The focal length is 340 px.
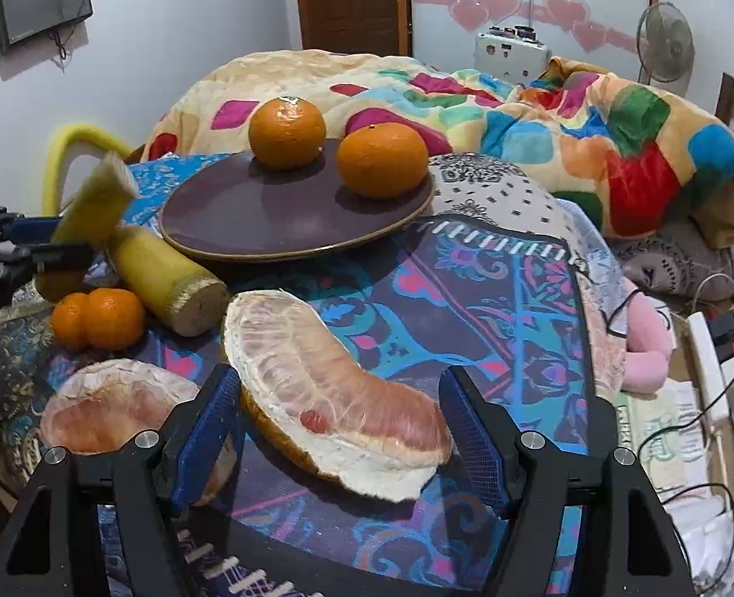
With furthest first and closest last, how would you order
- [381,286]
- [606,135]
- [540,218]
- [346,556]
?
1. [606,135]
2. [540,218]
3. [381,286]
4. [346,556]

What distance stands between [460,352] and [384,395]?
4.6cm

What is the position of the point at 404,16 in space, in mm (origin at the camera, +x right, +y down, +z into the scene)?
(250, -1561, 1429)

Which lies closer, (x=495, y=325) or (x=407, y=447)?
(x=407, y=447)

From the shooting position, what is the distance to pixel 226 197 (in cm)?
24.6

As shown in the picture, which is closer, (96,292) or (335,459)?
(335,459)

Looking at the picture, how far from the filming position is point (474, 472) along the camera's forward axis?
0.081 m

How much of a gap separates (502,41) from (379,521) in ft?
5.821

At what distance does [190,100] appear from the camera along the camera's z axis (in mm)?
614

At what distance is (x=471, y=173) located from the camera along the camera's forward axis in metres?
0.265

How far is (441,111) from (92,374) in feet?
1.938

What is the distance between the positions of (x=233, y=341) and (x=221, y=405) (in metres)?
0.039

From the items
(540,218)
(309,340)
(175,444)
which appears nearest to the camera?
(175,444)

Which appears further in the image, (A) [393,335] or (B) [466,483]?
(A) [393,335]

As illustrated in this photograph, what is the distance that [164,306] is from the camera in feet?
0.449

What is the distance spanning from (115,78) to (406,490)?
165.6cm

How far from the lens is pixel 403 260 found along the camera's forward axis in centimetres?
19.3

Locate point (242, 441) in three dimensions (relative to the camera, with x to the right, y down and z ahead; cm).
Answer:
(-4.7, 5.6, 11.8)

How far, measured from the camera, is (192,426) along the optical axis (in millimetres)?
75

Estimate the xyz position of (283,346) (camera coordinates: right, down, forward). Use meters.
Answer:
(-0.032, 0.019, 0.130)

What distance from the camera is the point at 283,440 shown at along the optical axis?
0.341 feet

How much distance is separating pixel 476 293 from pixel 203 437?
145 mm

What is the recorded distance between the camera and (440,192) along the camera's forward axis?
25.1cm
